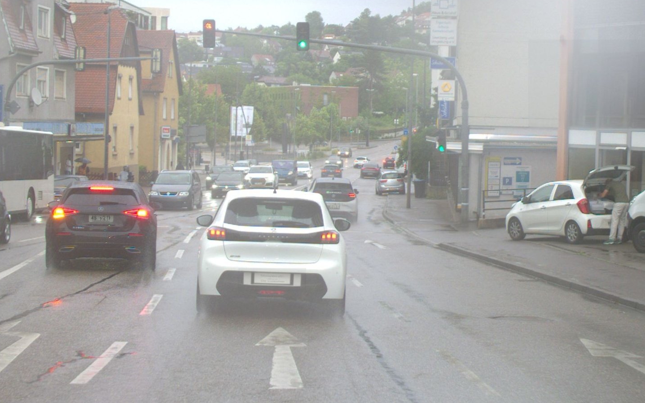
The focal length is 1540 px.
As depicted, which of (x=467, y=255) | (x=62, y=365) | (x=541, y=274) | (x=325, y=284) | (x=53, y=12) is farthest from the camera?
(x=53, y=12)

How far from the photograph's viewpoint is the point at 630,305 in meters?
21.3

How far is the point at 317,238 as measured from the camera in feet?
54.0

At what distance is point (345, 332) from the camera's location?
16.3 m

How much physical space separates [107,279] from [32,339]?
26.5 ft

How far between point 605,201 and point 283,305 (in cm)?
2093

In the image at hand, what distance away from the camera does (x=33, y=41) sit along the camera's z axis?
222ft

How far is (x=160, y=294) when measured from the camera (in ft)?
65.4

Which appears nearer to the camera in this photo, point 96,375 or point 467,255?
point 96,375

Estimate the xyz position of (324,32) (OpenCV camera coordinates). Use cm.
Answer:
(8, -586, 5346)

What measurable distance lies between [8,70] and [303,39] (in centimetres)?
1881

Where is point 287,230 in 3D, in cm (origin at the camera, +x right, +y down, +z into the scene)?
(-38, 31, 1644)

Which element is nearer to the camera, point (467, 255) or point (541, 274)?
point (541, 274)

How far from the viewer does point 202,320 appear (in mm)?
16410

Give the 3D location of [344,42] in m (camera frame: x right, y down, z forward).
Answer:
(0.78, -5.50, 53.47)

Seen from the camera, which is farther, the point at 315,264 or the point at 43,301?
the point at 43,301

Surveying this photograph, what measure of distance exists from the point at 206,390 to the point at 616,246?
2506 centimetres

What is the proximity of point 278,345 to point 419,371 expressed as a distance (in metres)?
1.94

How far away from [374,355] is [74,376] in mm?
3164

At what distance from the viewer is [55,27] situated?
239 ft

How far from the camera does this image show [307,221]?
1659 centimetres

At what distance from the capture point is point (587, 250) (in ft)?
109

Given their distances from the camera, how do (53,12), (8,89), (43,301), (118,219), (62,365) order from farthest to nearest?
(53,12)
(8,89)
(118,219)
(43,301)
(62,365)
